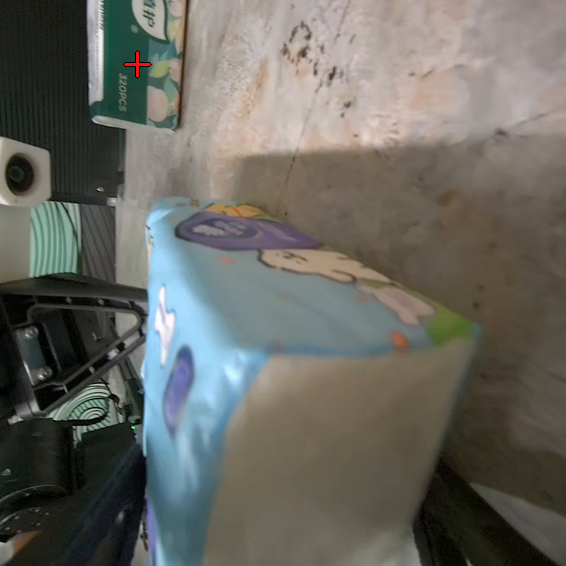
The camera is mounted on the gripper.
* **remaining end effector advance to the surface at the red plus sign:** 20.5cm
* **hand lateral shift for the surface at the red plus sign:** 9.7cm left
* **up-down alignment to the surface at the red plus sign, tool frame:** 11.6cm up
